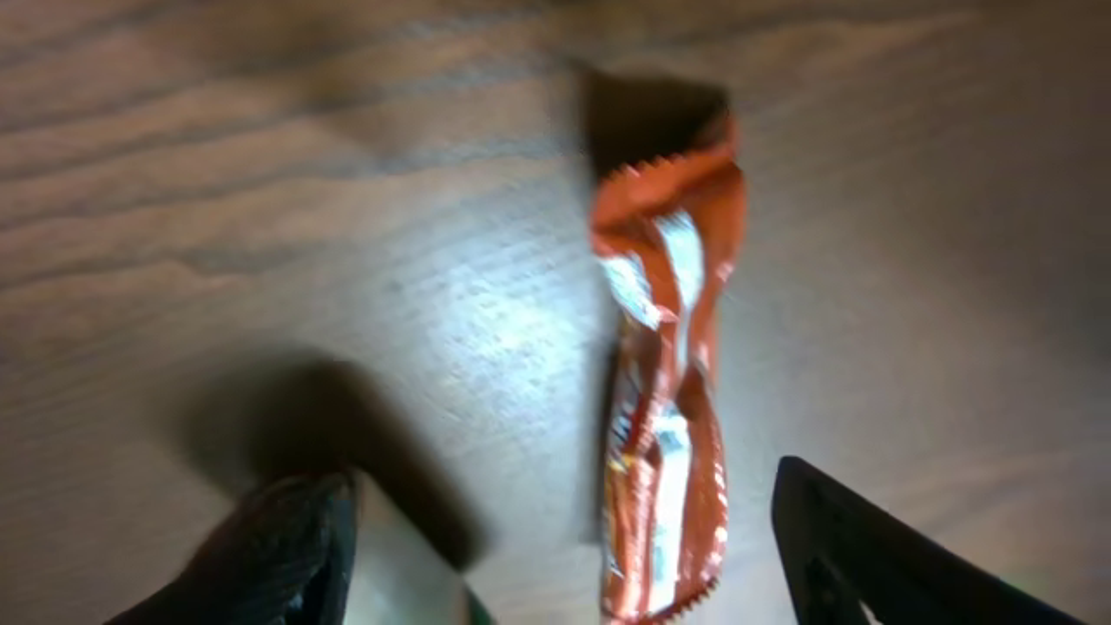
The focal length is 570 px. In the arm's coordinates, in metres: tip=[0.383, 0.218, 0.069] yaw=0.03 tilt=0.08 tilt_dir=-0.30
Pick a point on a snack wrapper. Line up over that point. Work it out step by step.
Snack wrapper: pixel (669, 207)
Where the gripper would land: (530, 312)
Gap right in the image ≈ 0.032 m
Gap up in the image ≈ 0.037 m
Image right, in the arm's axes = (cos(yaw), sin(yaw)) = (cos(0.03), sin(0.03)) = (1.000, 0.030)
Image up, in the arm's axes = (-sin(yaw), cos(yaw)) = (-0.030, 1.000)
Move = gap right · image right + gap up · image up = 0.032 · (1.000, 0.030) + 0.037 · (-0.030, 1.000) = (0.031, 0.038) m
Target = tip + move = (0.383, 0.218) + (0.031, 0.038) = (0.414, 0.256) m
Distance to move = √(0.031² + 0.038²) = 0.049 m
Lined up before moving (within 0.02 m)? 0.049 ≥ 0.02, so no
